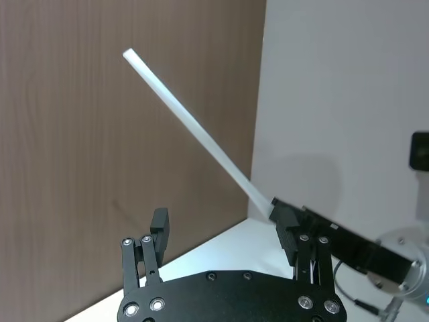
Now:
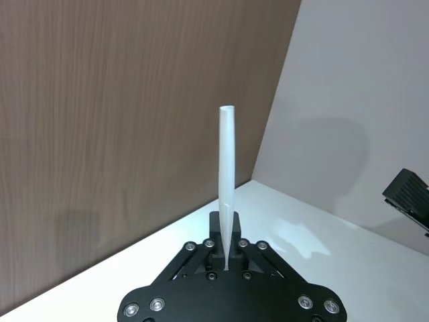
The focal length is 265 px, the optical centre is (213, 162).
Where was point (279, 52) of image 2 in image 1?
[248, 108]
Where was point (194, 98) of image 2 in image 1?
[174, 157]
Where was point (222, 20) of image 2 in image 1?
[188, 98]
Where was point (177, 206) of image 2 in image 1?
[175, 246]
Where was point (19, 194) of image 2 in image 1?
[47, 239]
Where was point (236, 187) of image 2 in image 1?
[232, 226]
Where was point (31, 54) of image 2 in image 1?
[54, 147]
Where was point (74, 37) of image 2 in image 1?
[80, 132]
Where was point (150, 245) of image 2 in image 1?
hidden
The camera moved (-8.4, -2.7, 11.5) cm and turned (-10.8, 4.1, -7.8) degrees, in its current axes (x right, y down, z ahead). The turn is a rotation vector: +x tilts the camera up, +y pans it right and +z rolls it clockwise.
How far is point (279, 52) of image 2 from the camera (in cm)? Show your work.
Match in image 1: (248, 108)
Lens distortion: small
Without the rotation = (248, 108) rotated by (10.8, -4.1, 7.8) degrees = (241, 58)
Parallax in x = 241 - 279 = -38 px
Pixels from centre = 241 - 213 = 28 px
Depth = (focal length × move right - pixels from centre × move ahead) / parallax = (265 × (-8.4) - 28 × 11.5) / (-38) = (-2226 - 322) / (-38) = -2548 / (-38) = 67.1 cm
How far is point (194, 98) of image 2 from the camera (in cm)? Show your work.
Match in image 1: (174, 157)
Lens distortion: small
Without the rotation = (174, 157) rotated by (10.8, -4.1, 7.8) degrees = (158, 99)
Parallax in x = 158 - 194 = -36 px
Pixels from centre = 158 - 213 = -55 px
Depth = (focal length × move right - pixels from centre × move ahead) / parallax = (265 × (-8.4) - (-55) × 11.5) / (-36) = (-2226 - (-632.5)) / (-36) = -1593.5 / (-36) = 44.3 cm
